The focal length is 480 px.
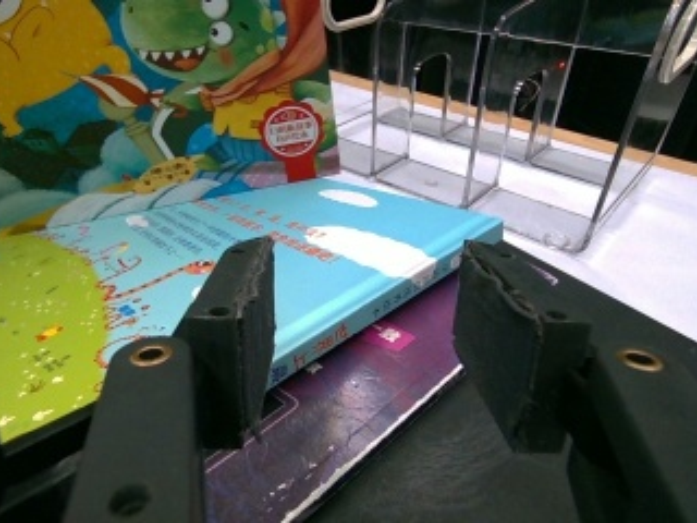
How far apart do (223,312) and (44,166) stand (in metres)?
0.230

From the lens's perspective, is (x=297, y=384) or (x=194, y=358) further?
(x=297, y=384)

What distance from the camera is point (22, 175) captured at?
0.798 ft

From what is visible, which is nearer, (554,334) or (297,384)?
(554,334)

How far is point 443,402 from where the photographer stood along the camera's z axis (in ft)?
0.525

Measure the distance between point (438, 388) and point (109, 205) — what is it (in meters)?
0.211

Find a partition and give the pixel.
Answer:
(508, 120)

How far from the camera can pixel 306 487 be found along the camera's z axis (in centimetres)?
12.9

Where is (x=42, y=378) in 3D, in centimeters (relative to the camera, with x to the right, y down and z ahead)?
(-10.2, 3.9, 15.2)

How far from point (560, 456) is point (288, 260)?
0.120m

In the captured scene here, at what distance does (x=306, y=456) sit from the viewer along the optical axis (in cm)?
13.6

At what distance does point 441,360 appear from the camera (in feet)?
0.542

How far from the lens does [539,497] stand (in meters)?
0.135

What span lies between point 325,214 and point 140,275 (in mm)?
91

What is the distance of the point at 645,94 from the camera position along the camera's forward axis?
0.233m

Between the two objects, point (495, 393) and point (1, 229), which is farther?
point (1, 229)

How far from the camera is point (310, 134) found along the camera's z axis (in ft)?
0.940

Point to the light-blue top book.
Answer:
(314,288)

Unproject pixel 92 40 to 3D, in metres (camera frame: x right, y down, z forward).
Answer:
(-0.128, -0.111, 0.229)
